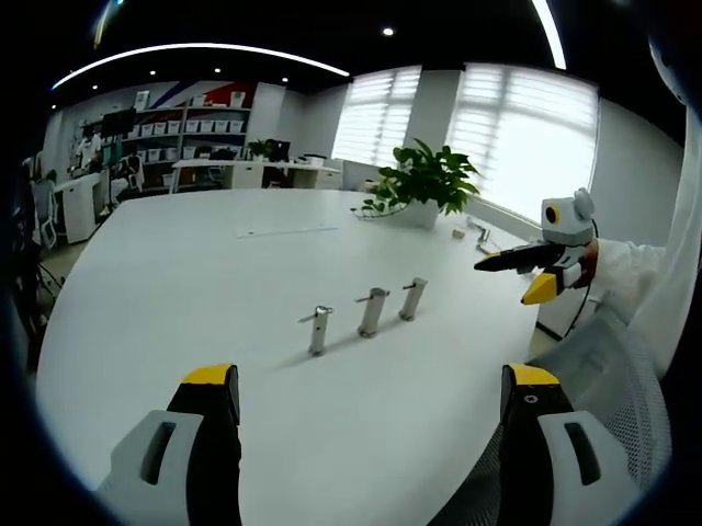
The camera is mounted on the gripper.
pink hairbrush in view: no
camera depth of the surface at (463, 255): 0.73 m
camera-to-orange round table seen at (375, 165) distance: orange round table not found
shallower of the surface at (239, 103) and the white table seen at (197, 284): the white table seen at (197, 284)
